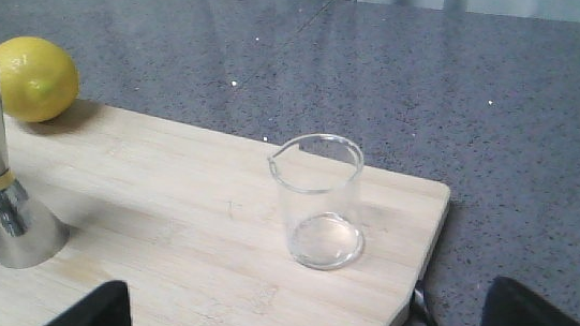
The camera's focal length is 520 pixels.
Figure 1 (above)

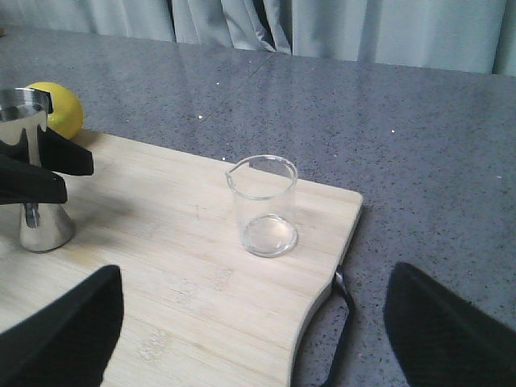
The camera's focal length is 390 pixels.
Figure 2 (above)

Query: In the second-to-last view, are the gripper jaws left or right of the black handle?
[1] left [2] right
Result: 1
